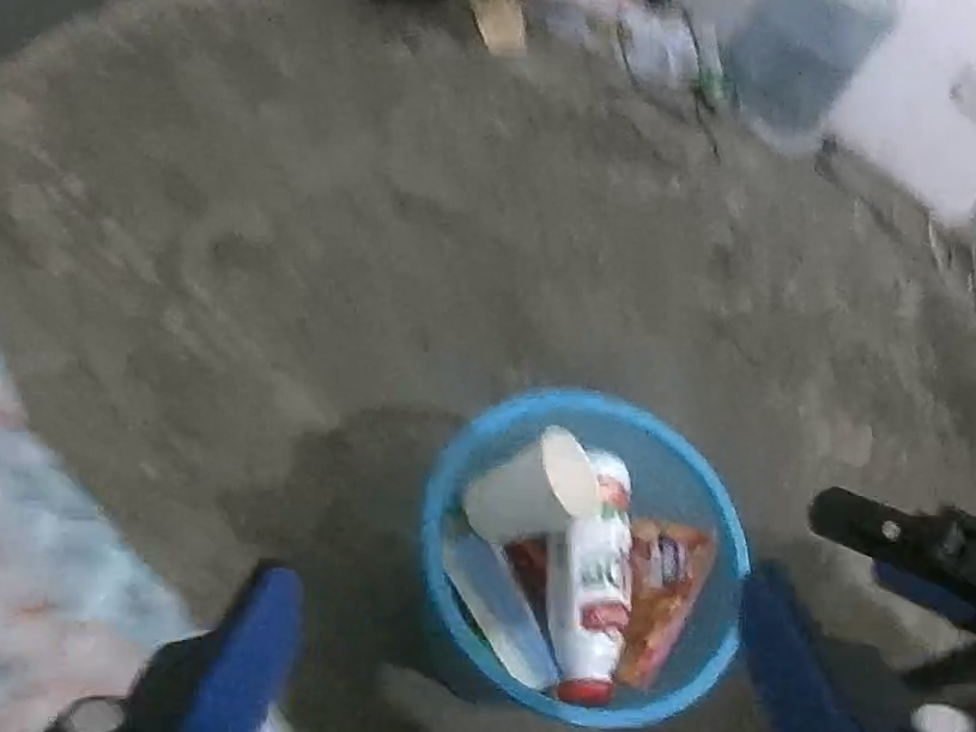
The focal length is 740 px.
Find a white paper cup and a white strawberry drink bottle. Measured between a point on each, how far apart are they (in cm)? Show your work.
White paper cup: at (544, 485), depth ≈ 53.0 cm
White strawberry drink bottle: at (590, 582), depth ≈ 55.9 cm
Difference in the image plane ≈ 8.8 cm
Depth difference = 55.9 - 53.0 = 2.9 cm
Distance = √(difference in the image plane² + depth difference²) = √(8.8² + 2.9²) = 9.3 cm
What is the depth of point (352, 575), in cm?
68.4
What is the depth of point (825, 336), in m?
1.13
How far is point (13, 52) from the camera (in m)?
0.87
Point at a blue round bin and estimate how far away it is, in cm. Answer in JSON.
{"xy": [677, 485], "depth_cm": 61.3}
